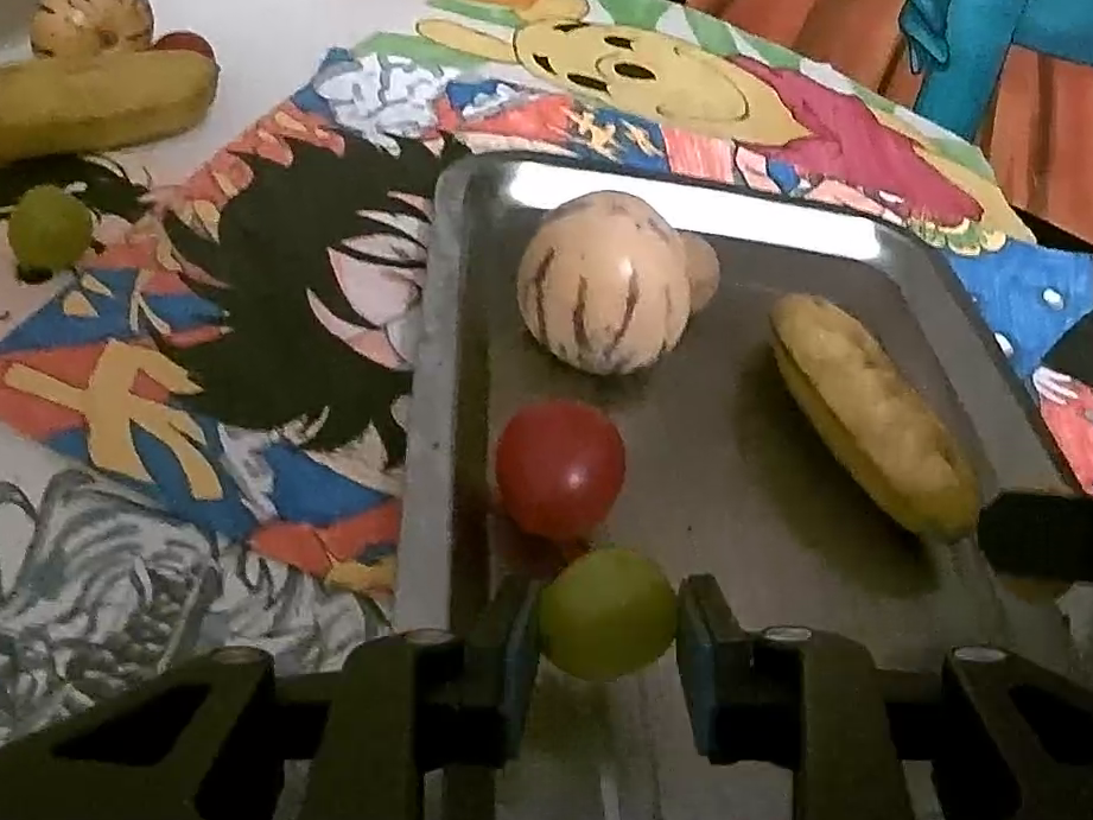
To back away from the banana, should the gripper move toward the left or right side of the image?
left
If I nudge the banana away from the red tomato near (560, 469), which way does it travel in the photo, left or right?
right
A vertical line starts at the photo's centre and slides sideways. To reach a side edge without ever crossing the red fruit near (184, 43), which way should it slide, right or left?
right
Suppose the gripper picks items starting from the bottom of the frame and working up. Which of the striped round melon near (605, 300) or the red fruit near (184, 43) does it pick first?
the striped round melon
